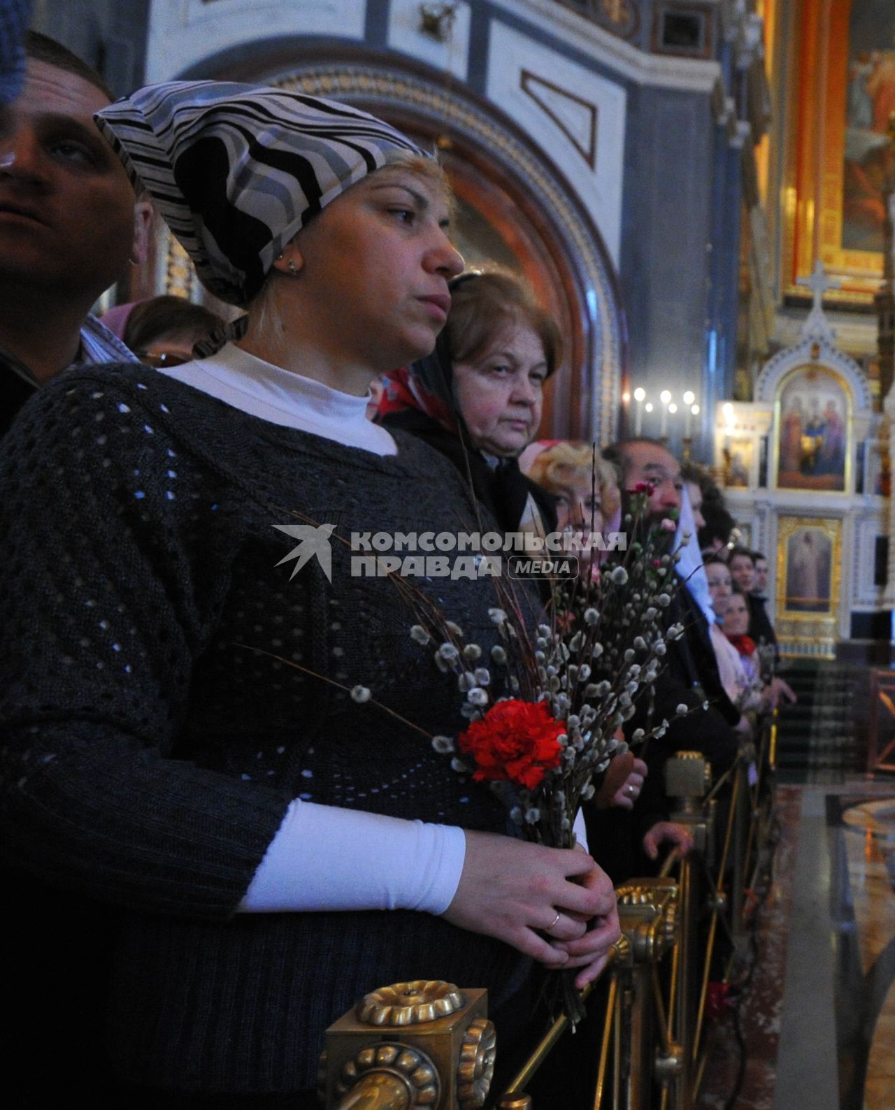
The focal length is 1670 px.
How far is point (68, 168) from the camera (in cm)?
139.2
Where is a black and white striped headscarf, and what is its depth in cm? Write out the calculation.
Location: (242, 168)
Opposite edges: (124, 166), (422, 152)
Apparent size = √((422 - 124)² + (166 - 152)²) = 298 px
Physical size ≈ 23.1 cm
Depth = focal length × physical size / apparent size = 1670 × 23.1 / 298 = 129.5 cm
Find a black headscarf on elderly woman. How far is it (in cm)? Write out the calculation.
Location: (447, 426)
Opposite edges: (449, 282), (505, 530)
Apparent size = √((505 - 449)² + (530 - 282)²) = 254 px
Physical size ≈ 26.7 cm
Depth = focal length × physical size / apparent size = 1670 × 26.7 / 254 = 175.5 cm
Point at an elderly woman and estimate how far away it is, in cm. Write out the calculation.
Location: (484, 393)
Opposite edges: (477, 273), (506, 530)
Apparent size = √((506 - 477)² + (530 - 273)²) = 259 px
Physical size ≈ 27.0 cm
Depth = focal length × physical size / apparent size = 1670 × 27.0 / 259 = 174.1 cm
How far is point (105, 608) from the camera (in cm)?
112.7
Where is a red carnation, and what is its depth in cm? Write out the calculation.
Location: (513, 743)
Opposite edges: (463, 753), (562, 734)
Apparent size = √((562 - 463)² + (753 - 734)²) = 101 px
Physical size ≈ 7.0 cm
Depth = focal length × physical size / apparent size = 1670 × 7.0 / 101 = 115.7 cm
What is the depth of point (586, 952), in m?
1.198
